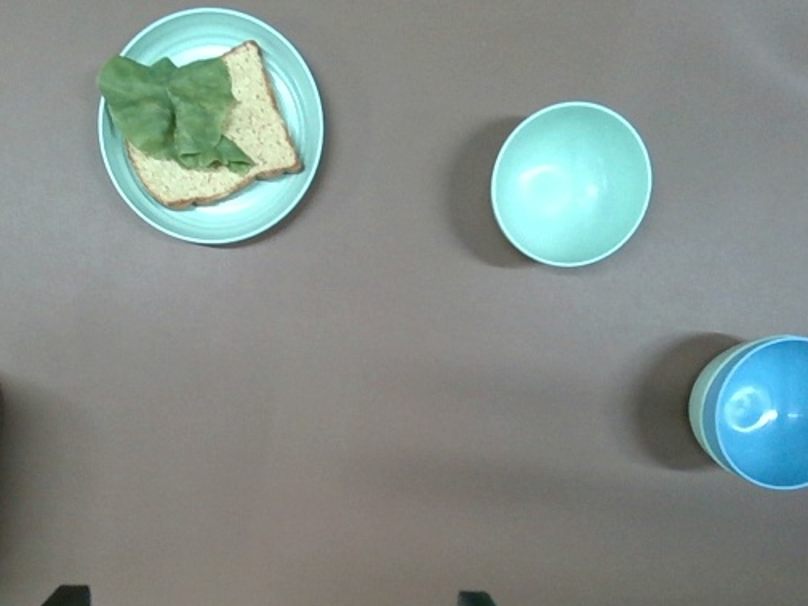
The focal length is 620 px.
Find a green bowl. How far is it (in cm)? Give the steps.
Location: (570, 187)
Edges: (572, 103), (572, 266)
Apparent span = 266 − 103 = 163 px
Real span ≈ 13.4 cm
Distance = focal length × real span ÷ apparent span = 620 × 13.4 ÷ 163 = 51.0 cm
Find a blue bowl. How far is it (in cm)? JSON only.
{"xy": [754, 400], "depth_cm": 58.1}
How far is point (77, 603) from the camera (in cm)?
14.2
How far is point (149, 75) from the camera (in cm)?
53.1
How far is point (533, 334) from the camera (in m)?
0.594
